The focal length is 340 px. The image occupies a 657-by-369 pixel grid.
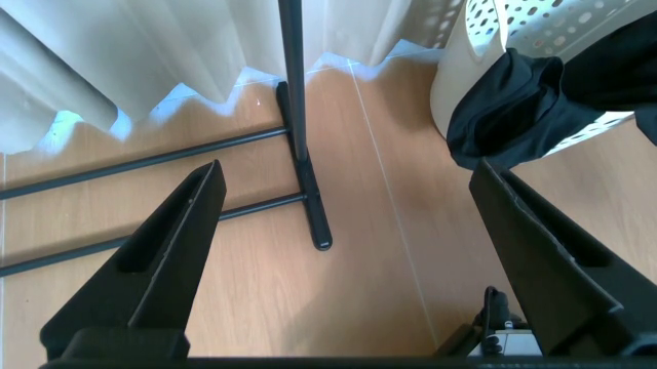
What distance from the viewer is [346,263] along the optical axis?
732 mm

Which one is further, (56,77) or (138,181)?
(138,181)

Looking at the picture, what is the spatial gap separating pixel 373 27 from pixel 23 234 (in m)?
0.88

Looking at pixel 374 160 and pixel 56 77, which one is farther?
pixel 374 160

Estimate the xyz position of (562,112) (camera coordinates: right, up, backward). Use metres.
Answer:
(0.338, 0.101, -0.481)

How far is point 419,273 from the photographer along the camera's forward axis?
734 millimetres

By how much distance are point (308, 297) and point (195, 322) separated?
235 millimetres

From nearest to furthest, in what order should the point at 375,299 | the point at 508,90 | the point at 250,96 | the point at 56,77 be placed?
1. the point at 508,90
2. the point at 56,77
3. the point at 375,299
4. the point at 250,96

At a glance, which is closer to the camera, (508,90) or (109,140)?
(508,90)

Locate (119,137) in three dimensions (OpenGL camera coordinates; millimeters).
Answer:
(-489, 106, -796)

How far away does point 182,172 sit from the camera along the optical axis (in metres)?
0.77

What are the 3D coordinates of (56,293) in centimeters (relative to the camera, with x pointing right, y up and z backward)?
(-55.9, -23.2, -69.4)

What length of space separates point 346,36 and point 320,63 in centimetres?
11.0

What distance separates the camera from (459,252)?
29.55 inches

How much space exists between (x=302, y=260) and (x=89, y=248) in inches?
17.80

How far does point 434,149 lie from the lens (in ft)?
2.68

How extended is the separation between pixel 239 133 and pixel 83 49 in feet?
1.12

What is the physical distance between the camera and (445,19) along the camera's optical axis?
773mm

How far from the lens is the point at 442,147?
0.82 metres

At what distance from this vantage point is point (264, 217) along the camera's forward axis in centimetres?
75.2

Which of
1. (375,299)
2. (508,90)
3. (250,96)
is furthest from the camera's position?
(250,96)

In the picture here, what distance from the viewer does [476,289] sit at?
73.0 cm

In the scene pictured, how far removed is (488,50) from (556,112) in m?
0.13
